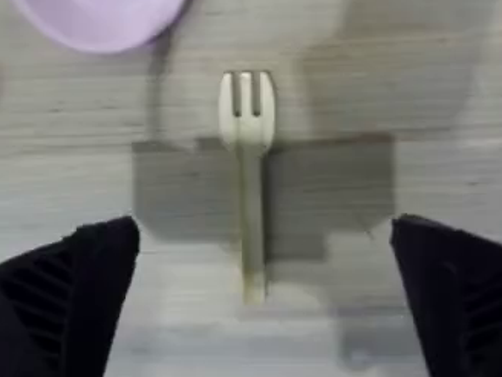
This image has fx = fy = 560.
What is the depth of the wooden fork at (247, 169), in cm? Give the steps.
True size ≈ 11.4 cm
Endpoints: (247, 71), (247, 302)
Size in the image = 302 − 71 = 231 px
Depth = focal length × true size ÷ size in the image = 560 × 11.4 ÷ 231 = 27.6 cm
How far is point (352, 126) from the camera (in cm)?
24.9
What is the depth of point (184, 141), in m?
0.26
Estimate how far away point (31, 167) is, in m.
0.27
